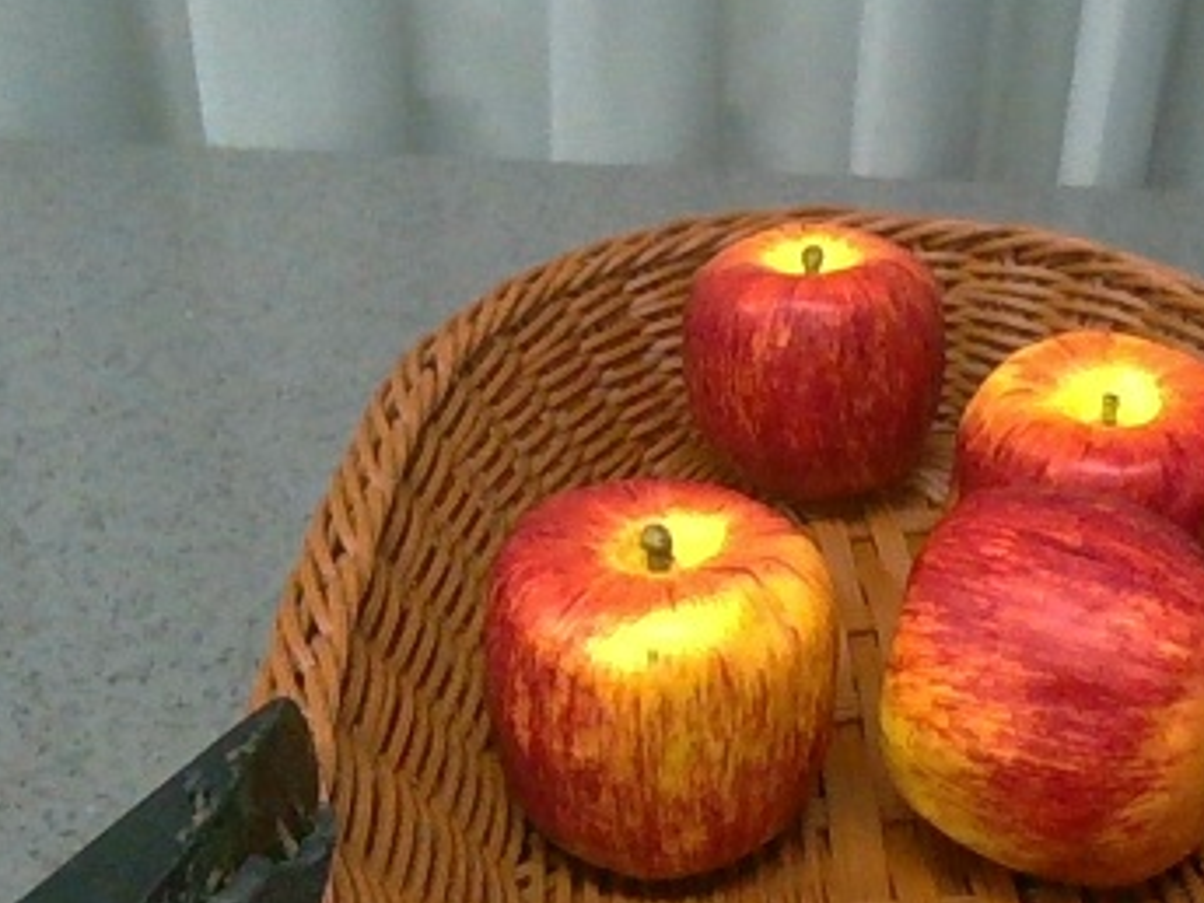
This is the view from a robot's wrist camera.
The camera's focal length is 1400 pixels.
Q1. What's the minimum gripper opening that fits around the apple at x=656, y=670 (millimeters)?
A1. 62mm

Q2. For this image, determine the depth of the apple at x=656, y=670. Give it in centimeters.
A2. 23.5cm

